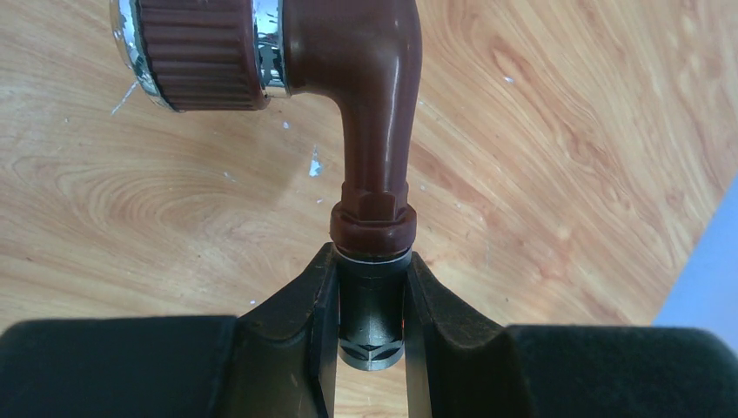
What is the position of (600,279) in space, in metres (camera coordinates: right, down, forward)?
(0.266, 0.078, 0.440)

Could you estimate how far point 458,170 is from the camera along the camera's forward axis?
0.891 feet

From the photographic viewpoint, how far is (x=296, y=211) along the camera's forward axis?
0.22m

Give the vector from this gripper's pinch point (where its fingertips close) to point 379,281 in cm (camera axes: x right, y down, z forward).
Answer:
(0.2, 0.3, -3.4)

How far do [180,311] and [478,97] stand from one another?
0.751 feet

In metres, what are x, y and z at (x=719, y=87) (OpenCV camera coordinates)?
(0.423, -0.154, 0.457)

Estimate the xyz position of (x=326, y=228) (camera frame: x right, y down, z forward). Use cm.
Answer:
(-3.0, 1.0, 23.0)

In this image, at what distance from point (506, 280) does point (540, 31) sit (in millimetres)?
207

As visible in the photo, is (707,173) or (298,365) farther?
(707,173)

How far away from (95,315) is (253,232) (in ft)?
0.27

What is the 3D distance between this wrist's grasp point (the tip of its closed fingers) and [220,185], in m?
0.09

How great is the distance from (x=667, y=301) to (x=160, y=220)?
774 mm

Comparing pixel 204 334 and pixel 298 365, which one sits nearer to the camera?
pixel 204 334

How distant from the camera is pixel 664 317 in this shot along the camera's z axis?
619 millimetres

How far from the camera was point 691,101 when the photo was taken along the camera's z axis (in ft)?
1.41

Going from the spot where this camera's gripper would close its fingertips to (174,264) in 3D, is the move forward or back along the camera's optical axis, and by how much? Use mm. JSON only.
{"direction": "forward", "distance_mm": 40}

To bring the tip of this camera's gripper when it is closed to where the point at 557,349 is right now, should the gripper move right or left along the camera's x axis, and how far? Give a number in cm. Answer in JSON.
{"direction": "right", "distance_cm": 1.7}

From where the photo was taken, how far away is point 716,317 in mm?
589

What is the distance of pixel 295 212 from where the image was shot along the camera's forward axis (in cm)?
21.6

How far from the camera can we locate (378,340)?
12.5cm

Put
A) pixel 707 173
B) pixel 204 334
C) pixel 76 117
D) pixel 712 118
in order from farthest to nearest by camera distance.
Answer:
pixel 707 173 → pixel 712 118 → pixel 76 117 → pixel 204 334

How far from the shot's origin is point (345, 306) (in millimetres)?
121

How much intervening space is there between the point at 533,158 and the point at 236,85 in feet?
0.92

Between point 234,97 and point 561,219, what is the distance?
1.137 ft

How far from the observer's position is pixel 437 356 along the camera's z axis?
6.3cm

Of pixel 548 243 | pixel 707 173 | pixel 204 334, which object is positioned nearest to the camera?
pixel 204 334

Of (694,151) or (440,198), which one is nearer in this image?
(440,198)
